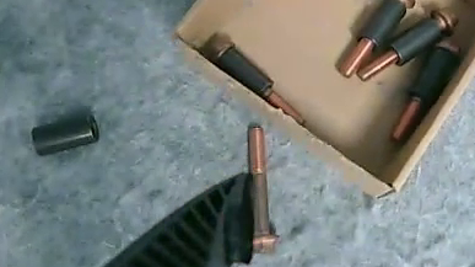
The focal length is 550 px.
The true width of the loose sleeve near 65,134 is 0.02m.
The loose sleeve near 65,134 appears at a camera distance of 0.33m.
